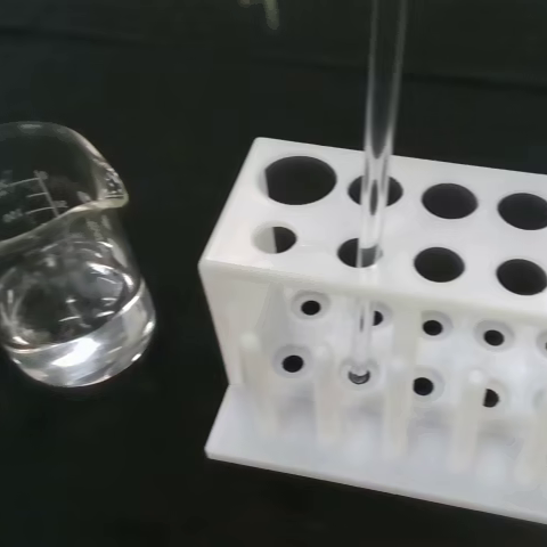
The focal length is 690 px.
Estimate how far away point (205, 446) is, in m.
0.289
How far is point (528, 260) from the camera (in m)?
0.243
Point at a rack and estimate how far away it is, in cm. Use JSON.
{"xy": [473, 343], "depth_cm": 32.0}
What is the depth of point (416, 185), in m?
0.268
